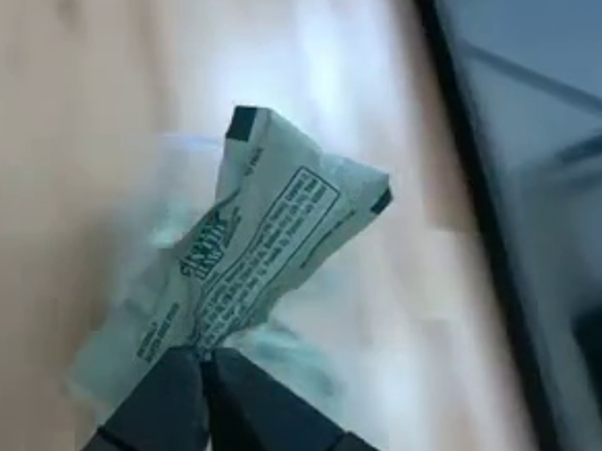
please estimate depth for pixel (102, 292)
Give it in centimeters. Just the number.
24
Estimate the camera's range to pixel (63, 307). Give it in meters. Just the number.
0.22
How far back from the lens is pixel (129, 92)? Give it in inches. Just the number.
11
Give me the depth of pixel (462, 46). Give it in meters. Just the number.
0.51
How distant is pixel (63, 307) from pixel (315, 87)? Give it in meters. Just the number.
0.21
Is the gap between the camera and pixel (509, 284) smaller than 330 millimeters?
No
